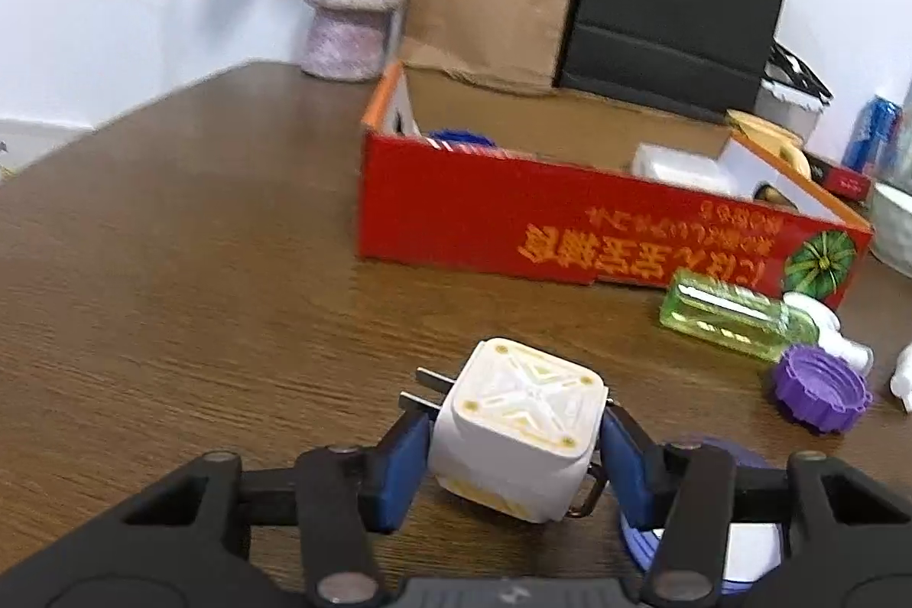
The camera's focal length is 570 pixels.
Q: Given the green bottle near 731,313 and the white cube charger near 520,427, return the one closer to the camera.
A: the white cube charger
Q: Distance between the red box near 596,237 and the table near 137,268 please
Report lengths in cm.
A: 24.2 cm
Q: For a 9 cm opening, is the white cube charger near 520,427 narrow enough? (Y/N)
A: Y
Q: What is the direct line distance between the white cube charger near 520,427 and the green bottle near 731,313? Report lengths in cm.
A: 18.4 cm
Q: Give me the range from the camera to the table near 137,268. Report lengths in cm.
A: 24.2 cm
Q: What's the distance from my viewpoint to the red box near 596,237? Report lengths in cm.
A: 30.1 cm
